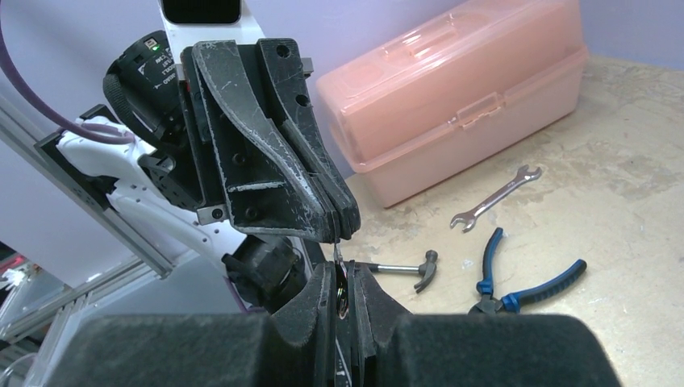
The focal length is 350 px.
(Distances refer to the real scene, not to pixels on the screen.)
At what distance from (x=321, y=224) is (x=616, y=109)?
67.8 cm

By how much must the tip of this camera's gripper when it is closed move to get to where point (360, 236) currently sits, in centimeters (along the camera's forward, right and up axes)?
(46.2, 2.2, -4.0)

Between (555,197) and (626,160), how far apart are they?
119 millimetres

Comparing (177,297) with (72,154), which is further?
(177,297)

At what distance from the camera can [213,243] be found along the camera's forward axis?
0.449 metres

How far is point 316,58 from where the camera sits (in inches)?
25.71

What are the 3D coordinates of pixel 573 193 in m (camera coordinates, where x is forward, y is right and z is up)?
(0.505, 0.328, 0.008)

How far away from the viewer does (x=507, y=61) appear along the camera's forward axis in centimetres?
52.5

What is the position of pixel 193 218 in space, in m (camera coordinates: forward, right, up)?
(0.460, -0.205, -0.026)

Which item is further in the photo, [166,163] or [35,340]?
[35,340]

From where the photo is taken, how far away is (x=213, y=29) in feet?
0.650

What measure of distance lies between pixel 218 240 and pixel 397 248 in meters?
0.270

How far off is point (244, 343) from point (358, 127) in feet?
1.672

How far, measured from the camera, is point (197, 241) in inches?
17.88

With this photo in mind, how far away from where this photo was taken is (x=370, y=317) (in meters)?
0.080

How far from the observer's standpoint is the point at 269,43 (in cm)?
18.8

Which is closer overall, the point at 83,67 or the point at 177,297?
the point at 83,67

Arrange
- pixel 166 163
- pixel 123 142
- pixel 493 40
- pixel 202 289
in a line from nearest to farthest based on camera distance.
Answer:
pixel 166 163 → pixel 123 142 → pixel 493 40 → pixel 202 289

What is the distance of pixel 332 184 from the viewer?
0.477 feet

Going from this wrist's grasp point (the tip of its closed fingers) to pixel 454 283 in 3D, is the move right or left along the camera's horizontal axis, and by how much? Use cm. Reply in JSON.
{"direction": "right", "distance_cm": 14.6}

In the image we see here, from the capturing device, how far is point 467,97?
0.536 metres

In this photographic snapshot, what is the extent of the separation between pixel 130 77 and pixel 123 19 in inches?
16.95

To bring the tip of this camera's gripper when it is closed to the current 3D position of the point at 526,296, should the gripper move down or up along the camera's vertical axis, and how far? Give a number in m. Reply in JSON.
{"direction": "down", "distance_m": 0.088}

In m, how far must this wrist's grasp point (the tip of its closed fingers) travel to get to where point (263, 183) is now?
0.059

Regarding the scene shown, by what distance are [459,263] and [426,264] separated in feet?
0.152

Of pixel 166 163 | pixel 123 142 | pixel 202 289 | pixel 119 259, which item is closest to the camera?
pixel 166 163

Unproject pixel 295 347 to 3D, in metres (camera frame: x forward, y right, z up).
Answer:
(0.040, -0.006, -0.017)
